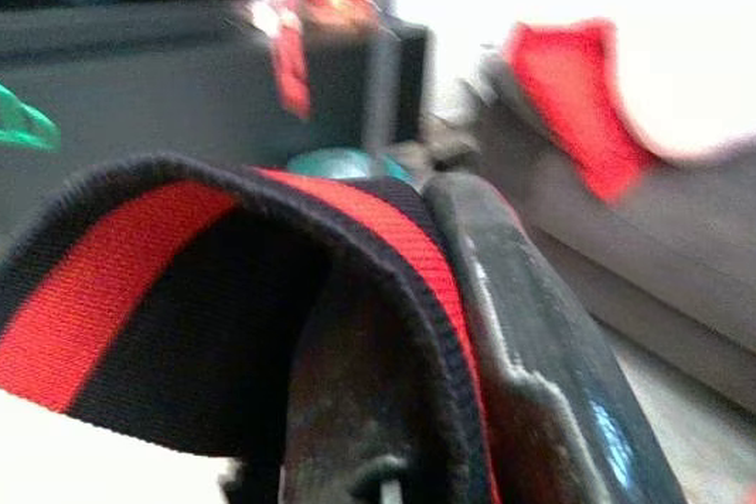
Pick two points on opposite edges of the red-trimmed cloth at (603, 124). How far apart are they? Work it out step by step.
True span: about 31.6 cm
Opposite edges: (551, 27), (634, 183)
Apparent span = sqrt((634 - 551)^2 + (183 - 27)^2) = 177 px
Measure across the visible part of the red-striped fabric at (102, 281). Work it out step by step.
True span: about 1.1 cm
Opposite edges: (68, 254), (134, 308)
Apparent span = sqrt((134 - 68)^2 + (308 - 254)^2) = 85 px
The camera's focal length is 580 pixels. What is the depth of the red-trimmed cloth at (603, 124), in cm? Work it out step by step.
Depth = focal length * true span / apparent span = 580 * 31.6 / 177 = 103.5 cm
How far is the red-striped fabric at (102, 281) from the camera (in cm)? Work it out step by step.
Depth = focal length * true span / apparent span = 580 * 1.1 / 85 = 7.5 cm
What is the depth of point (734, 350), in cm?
91.9
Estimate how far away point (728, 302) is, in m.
0.891
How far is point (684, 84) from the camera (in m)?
0.914
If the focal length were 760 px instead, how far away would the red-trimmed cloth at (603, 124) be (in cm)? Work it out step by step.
Depth = focal length * true span / apparent span = 760 * 31.6 / 177 = 135.7 cm
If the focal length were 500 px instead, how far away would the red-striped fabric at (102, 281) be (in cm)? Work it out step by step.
Depth = focal length * true span / apparent span = 500 * 1.1 / 85 = 6.5 cm
